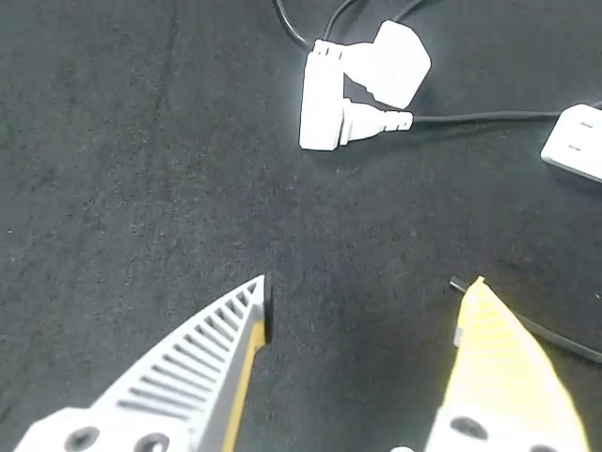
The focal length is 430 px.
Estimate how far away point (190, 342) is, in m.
0.101
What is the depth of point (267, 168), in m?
0.233
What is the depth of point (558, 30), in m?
0.279
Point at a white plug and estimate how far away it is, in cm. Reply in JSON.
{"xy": [571, 148], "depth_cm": 21.2}
